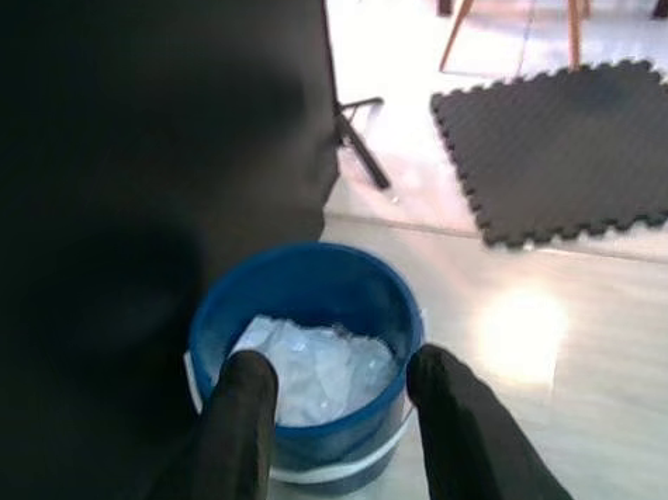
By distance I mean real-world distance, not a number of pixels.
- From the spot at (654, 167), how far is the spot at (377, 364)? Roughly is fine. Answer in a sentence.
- The distance of the spot at (654, 167) from the spot at (377, 364) is about 764 millimeters.
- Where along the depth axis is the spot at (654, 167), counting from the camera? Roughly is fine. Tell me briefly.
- The spot at (654, 167) is at a depth of 1181 millimeters.
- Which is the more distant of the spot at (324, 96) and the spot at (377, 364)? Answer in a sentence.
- Of the pair the spot at (324, 96) and the spot at (377, 364), the one farther out is the spot at (324, 96).
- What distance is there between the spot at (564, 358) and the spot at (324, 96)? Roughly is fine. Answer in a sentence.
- Measured in 3D, the distance from the spot at (564, 358) to the spot at (324, 96) is 622 millimeters.
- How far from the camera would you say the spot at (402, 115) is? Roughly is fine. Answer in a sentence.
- The estimated depth of the spot at (402, 115) from the camera is 1401 millimeters.
